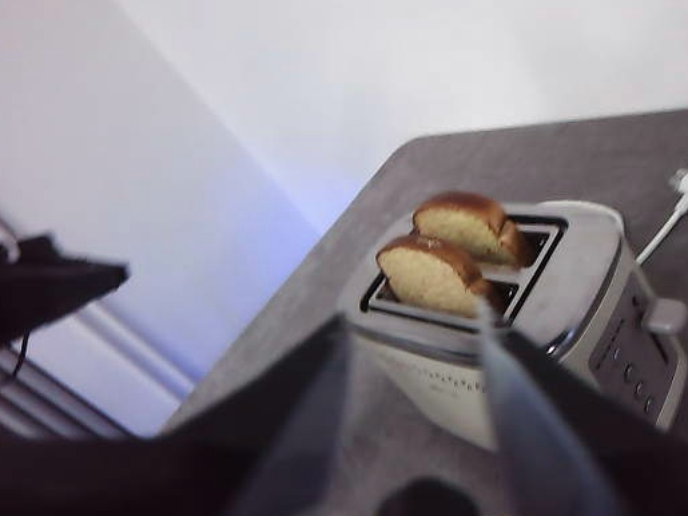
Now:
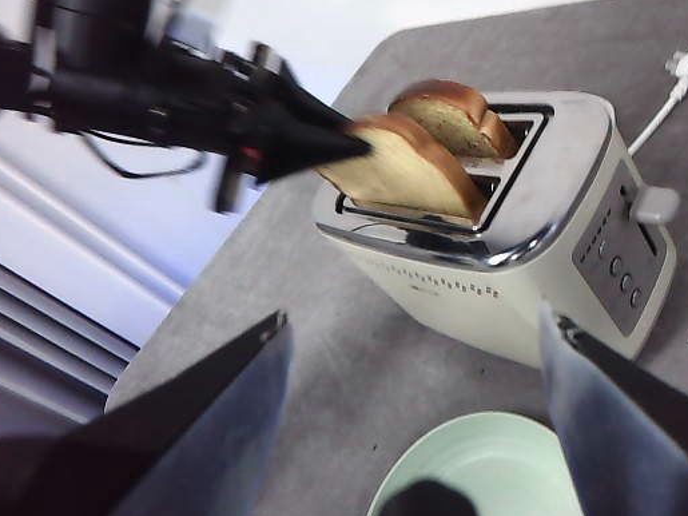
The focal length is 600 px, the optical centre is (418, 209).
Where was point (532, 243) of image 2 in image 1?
[550, 349]
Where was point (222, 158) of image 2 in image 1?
moved
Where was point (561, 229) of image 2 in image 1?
[578, 336]
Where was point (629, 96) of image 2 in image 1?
[637, 208]
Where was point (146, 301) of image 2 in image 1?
[150, 392]
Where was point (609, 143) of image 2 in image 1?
[620, 256]
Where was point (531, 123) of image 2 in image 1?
[547, 235]
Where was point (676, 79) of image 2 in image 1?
[680, 194]
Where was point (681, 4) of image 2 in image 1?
[682, 125]
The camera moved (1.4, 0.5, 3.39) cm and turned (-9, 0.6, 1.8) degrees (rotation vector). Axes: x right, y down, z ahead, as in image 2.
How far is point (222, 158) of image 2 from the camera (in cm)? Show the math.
Same point in image 1: it moved, so can't triangulate
Depth by eye ≈ 38.9 cm
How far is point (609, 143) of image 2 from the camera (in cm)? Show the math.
Same point in image 1: (620, 256)
Lens distortion: small
Without the rotation = (620, 256) rotated by (9, -0.6, -1.8) degrees = (613, 155)
Parallax in y = 155 − 143 = 12 px
Pixels from centre = 155 − 209 = -54 px
Depth = (focal length × move down − pixels from centre × move ahead) ÷ parallax = (600 × 0.5 − (-54) × 3.39) ÷ 12 = (300 − (-183.06)) ÷ 12 = 483.06 ÷ 12 = 40.3 cm
